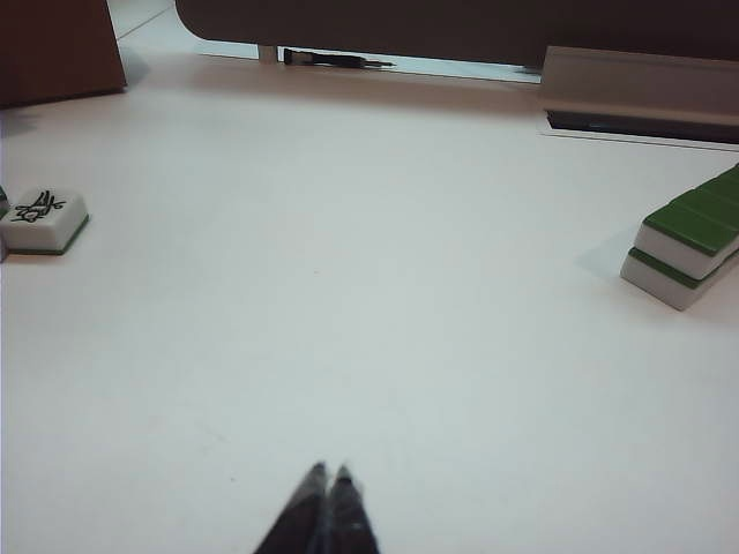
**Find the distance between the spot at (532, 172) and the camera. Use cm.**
45.3 centimetres

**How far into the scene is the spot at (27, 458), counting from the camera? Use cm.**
21.7 centimetres

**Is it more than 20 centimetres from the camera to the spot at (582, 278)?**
yes

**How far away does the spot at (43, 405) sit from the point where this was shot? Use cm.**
23.8 centimetres

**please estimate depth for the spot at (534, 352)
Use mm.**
284 millimetres

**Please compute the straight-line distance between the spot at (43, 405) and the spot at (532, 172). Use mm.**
386 millimetres

